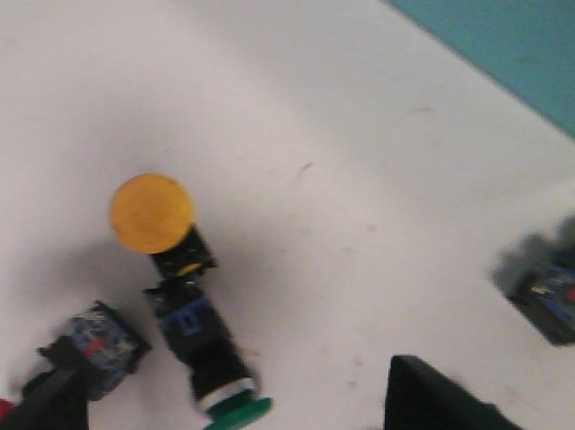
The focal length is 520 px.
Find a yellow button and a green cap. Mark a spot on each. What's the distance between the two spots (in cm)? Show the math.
Yellow button: pixel (152, 207), depth ≈ 21.4 cm
Green cap: pixel (240, 410), depth ≈ 23.2 cm
Difference in the image plane ≈ 9.7 cm
Depth difference = 23.2 - 21.4 = 1.8 cm
Straight-line distance = √(difference in the image plane² + depth difference²) = √(9.7² + 1.8²) = 9.9 cm
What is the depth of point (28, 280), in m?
0.284
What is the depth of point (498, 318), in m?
0.272
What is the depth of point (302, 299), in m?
0.276
